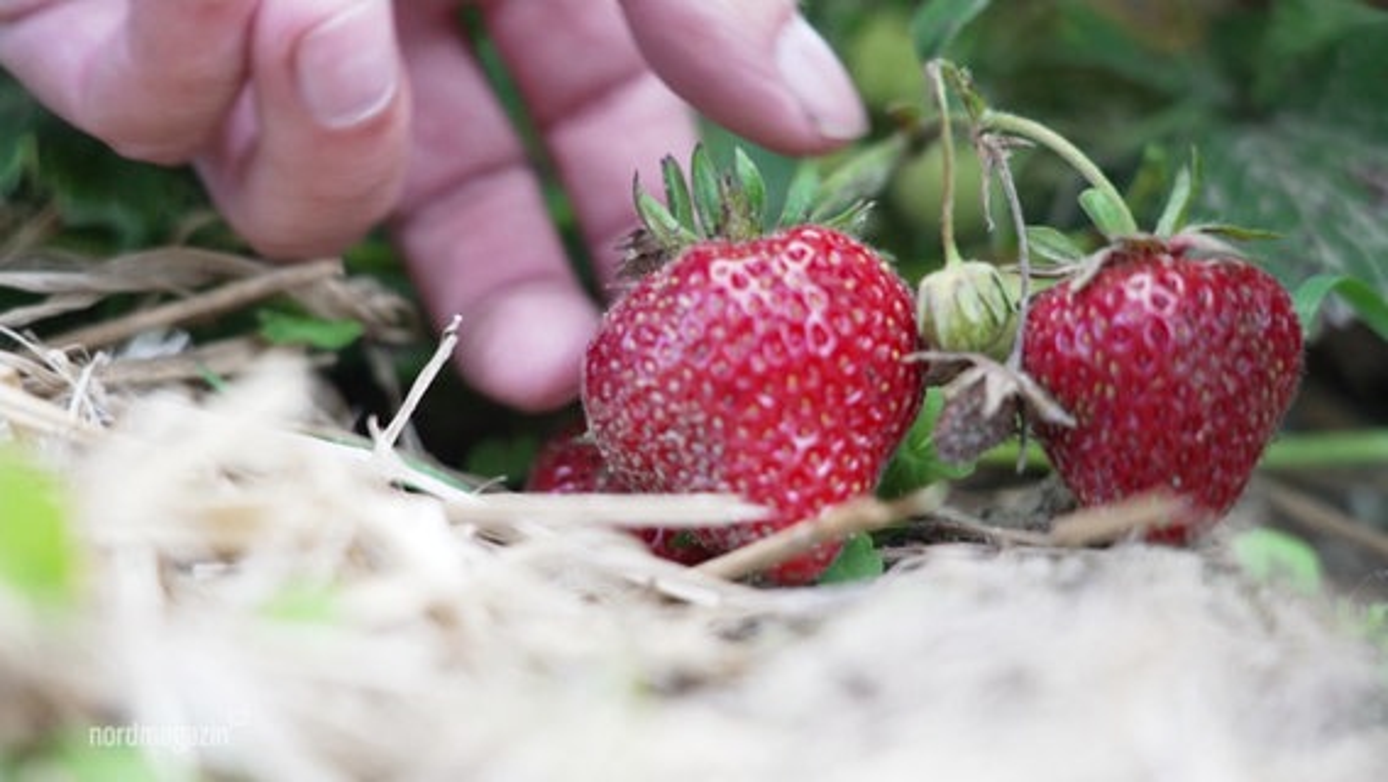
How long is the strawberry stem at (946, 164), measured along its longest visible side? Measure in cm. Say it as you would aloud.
Two centimetres
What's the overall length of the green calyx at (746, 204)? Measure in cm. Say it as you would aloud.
Three centimetres
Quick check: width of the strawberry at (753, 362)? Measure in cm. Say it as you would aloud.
Four centimetres
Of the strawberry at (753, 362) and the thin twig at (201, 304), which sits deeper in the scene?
The thin twig
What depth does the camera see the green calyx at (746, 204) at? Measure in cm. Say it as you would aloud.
Twenty-seven centimetres
